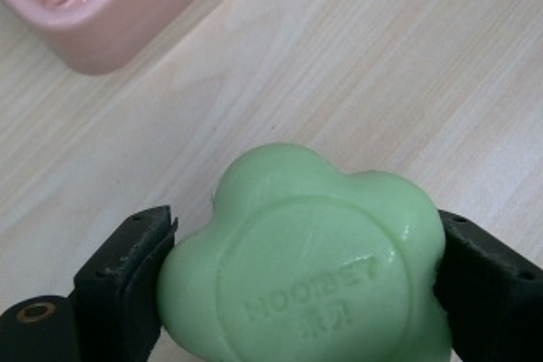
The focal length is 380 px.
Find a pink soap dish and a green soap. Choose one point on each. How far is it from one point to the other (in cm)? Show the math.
Pink soap dish: pixel (96, 30), depth ≈ 15.0 cm
Green soap: pixel (297, 301), depth ≈ 7.5 cm
Gap across the image ≈ 11.5 cm
Depth gap = 15.0 - 7.5 = 7.5 cm
Total distance = sqrt(gap across the image^2 + depth gap^2) = sqrt(11.5^2 + 7.5^2) = 13.7 cm
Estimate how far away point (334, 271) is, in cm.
7.5
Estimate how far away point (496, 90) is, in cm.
16.6
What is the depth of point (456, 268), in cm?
8.2
